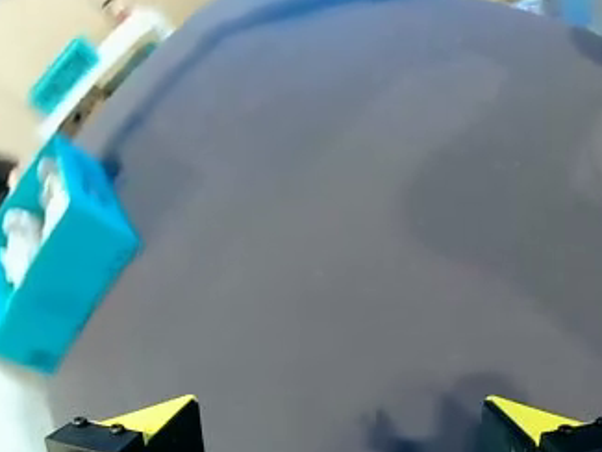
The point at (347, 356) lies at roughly 0.341 metres from the camera.
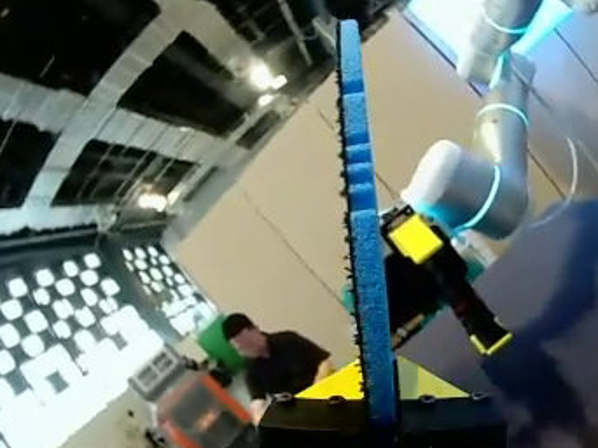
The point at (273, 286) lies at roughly 2.610 metres from the camera.
